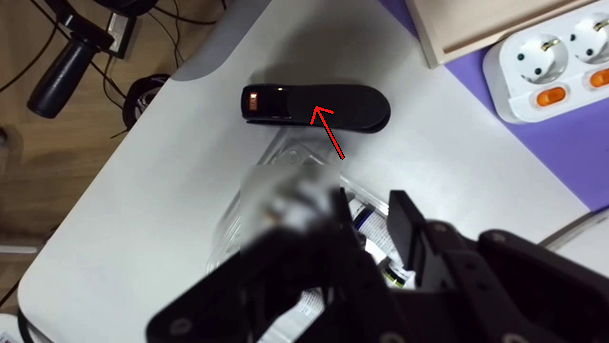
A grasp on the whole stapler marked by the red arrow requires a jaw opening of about 0.036 m.
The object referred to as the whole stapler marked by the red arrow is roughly 0.129 m long.
